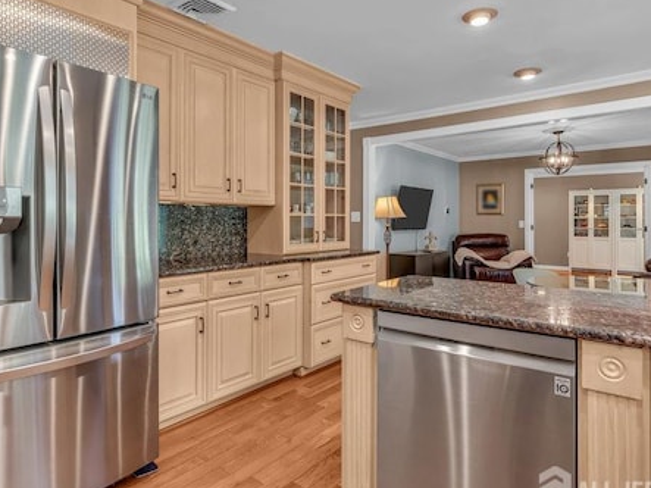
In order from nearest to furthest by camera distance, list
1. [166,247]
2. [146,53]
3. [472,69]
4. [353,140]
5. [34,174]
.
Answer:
[34,174]
[146,53]
[166,247]
[472,69]
[353,140]

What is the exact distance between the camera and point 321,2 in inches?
97.1

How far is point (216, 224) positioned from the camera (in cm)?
338

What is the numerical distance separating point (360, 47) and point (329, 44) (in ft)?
0.79

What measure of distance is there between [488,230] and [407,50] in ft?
21.0

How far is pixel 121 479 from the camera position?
2.02 meters

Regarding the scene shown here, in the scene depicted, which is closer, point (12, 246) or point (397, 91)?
point (12, 246)

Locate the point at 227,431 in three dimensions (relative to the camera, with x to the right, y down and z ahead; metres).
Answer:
(-0.58, 1.08, 2.55)

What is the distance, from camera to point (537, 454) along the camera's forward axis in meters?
1.38

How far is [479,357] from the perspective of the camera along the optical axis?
145 centimetres

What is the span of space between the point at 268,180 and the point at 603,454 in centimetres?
267

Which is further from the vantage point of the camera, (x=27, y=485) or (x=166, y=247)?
(x=166, y=247)

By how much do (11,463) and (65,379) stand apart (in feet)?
1.05

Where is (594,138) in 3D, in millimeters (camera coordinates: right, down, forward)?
(4286, -1703, 7122)

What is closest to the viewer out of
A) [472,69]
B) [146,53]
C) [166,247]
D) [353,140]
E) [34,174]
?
[34,174]

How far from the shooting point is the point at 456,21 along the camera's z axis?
9.06ft

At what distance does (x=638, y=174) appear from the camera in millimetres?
7640

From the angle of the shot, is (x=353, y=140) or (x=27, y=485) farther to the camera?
(x=353, y=140)

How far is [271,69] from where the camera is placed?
3358mm

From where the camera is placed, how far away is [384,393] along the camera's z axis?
166cm

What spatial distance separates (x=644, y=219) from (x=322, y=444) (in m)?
7.63

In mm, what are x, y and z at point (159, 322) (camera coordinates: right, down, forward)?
(-933, 435, 2397)

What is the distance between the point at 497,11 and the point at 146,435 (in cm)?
305
